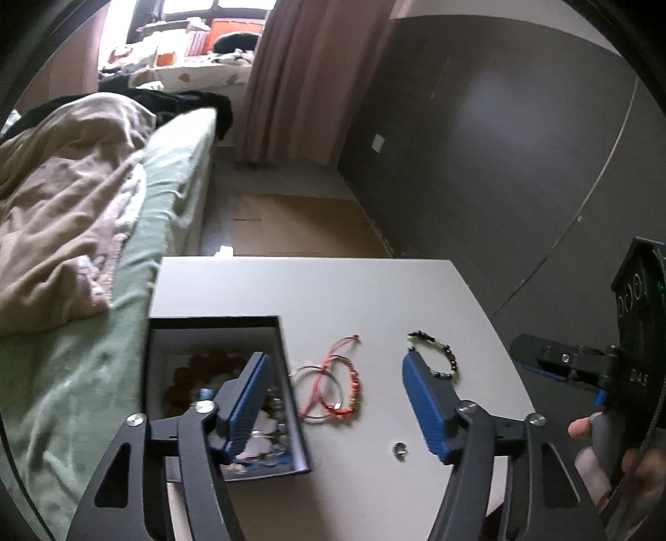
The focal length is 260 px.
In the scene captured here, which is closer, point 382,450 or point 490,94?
point 382,450

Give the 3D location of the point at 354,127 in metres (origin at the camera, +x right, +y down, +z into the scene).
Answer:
(0.118, -0.999, 1.351)

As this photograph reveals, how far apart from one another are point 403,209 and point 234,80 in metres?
1.186

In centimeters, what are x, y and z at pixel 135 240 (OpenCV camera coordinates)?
(-27.1, -6.6, 26.5)

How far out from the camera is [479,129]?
24.33 inches

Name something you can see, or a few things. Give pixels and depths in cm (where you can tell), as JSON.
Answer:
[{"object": "white table", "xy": [333, 291], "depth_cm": 29.5}, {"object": "dark wall", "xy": [500, 146], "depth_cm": 56.5}, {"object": "small silver ring", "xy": [401, 450]}, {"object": "beige blanket", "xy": [63, 187]}, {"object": "green sheet", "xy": [104, 354]}, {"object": "black jewelry box", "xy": [217, 329], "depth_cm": 17.4}]

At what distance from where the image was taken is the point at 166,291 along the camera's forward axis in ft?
0.747

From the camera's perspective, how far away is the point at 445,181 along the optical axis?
798 mm

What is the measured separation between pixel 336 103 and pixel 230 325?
1503mm

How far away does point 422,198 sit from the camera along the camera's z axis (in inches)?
36.27

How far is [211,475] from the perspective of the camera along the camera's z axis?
0.045 m

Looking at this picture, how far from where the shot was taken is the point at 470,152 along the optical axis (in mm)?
674

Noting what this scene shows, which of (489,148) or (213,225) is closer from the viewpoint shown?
(489,148)

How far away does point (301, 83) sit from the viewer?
1055mm

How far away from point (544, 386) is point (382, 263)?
583 mm

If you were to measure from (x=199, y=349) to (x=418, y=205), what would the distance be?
3.159ft

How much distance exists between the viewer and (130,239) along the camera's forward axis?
0.262 metres

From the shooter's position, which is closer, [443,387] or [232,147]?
[443,387]
